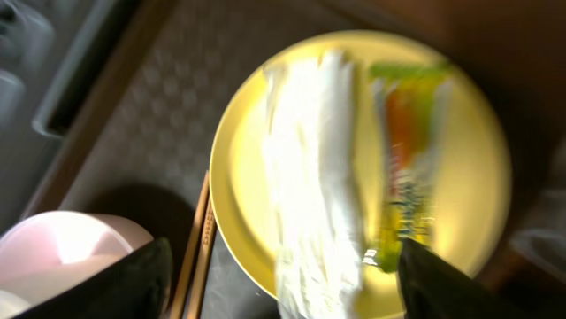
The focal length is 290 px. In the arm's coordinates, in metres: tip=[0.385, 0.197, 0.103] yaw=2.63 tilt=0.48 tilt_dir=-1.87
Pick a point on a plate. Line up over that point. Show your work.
Plate: at (470, 202)
Spot straight below the gripper: (297, 216)
Gap right in the image ≈ 0.112 m
Gap up in the image ≈ 0.011 m
Image right, in the arm's axes = (cos(yaw), sin(yaw)) = (cos(2.63), sin(2.63)) = (-0.872, 0.490)
Image up, in the arm's axes = (-sin(yaw), cos(yaw)) = (-0.490, -0.872)
Move = gap right × image right + gap up × image up = 0.112 × (-0.872, 0.490) + 0.011 × (-0.490, -0.872) = (-0.103, 0.045) m
Target = tip + move = (0.385, 0.197) + (-0.103, 0.045) = (0.282, 0.242) m
Distance to move = √((-0.103)² + 0.045²) = 0.112 m
Lined up to begin with (within 0.02 m)? 0.112 ≥ 0.02, so no
